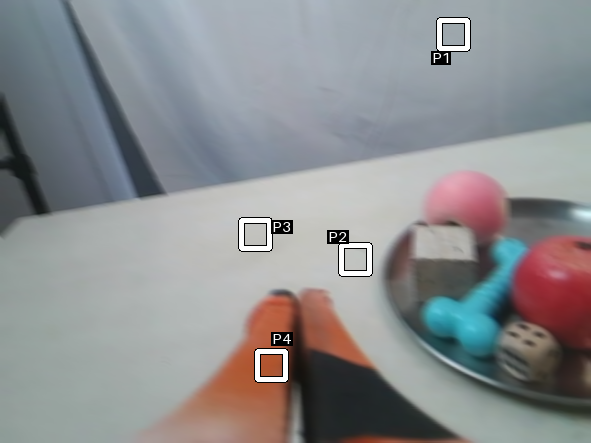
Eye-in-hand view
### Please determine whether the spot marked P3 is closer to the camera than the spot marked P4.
nope

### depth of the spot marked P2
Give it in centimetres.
47.7 cm

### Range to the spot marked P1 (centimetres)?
76.0 cm

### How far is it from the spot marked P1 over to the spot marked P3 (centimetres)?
49.0 cm

